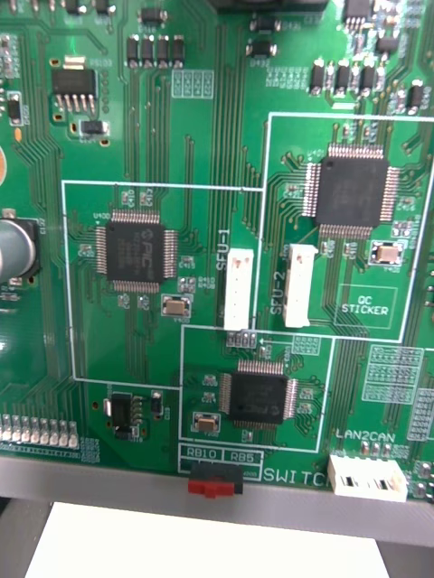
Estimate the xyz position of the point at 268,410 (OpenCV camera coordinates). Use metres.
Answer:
(0.010, 0.022, 0.064)

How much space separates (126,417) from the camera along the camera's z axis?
6.8 cm

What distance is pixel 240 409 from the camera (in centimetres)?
6.5

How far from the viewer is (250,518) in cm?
7.2

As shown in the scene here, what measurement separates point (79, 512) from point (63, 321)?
178 mm

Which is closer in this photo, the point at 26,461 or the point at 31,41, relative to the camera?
the point at 31,41

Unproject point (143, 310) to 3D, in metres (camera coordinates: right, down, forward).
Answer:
(-0.012, 0.004, 0.062)

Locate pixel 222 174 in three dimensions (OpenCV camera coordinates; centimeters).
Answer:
(0.2, -1.8, 5.5)

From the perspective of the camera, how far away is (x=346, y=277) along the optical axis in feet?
0.189

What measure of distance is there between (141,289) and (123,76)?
0.033 metres

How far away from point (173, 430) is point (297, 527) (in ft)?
0.109

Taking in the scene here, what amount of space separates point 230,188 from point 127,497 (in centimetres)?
6.5

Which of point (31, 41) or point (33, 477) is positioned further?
point (33, 477)

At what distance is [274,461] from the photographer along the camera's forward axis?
6.8 centimetres

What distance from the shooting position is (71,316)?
0.209 ft

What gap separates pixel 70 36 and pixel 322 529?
9.9cm

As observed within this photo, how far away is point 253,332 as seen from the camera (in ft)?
0.201

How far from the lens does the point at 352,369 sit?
0.202ft

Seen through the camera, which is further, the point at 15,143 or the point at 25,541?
the point at 25,541

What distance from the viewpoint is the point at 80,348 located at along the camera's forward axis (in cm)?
6.5
